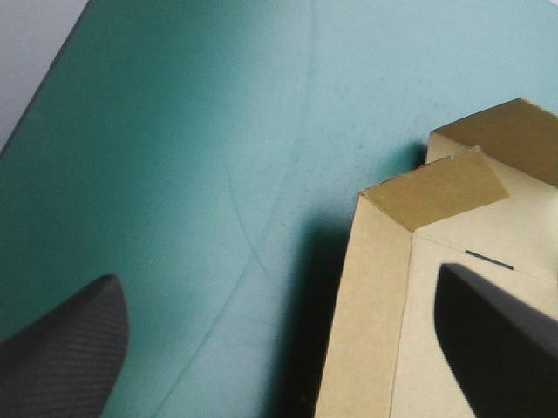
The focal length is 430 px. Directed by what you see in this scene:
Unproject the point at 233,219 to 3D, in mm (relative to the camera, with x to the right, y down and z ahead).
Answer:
(-34, 25, 342)

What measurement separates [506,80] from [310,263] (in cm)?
32.5

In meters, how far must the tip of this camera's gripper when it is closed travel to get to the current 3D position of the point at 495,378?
0.05

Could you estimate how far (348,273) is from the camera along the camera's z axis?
1.023 feet

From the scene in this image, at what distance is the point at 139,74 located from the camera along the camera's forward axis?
345mm

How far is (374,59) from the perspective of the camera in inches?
17.03

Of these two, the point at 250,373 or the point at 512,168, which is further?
the point at 512,168

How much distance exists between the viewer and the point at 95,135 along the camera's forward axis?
322mm

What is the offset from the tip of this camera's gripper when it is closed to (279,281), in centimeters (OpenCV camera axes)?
(0.2, 4.3, 22.2)

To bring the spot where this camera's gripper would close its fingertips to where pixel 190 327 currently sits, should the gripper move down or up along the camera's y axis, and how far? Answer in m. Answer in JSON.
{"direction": "down", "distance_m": 0.070}

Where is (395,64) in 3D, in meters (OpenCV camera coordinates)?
(0.122, -0.126, 0.440)

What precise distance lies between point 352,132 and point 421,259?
5.19 inches

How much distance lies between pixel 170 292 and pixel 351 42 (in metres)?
0.29

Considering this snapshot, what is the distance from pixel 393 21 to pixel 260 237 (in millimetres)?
277

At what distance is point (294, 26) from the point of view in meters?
0.41

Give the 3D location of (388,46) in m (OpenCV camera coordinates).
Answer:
(0.115, -0.145, 0.443)

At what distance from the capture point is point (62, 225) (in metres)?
0.30

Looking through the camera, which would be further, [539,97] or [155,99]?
[539,97]

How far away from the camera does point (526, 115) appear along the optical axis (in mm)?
378

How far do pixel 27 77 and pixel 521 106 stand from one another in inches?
15.45

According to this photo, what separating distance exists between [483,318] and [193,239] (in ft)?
0.84

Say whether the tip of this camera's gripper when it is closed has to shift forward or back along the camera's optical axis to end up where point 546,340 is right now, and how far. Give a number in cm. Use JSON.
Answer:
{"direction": "back", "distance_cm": 4.2}

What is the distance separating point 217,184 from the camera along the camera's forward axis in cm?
34.5

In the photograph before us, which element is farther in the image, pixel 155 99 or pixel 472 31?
pixel 472 31

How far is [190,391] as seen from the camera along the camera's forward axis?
301 millimetres
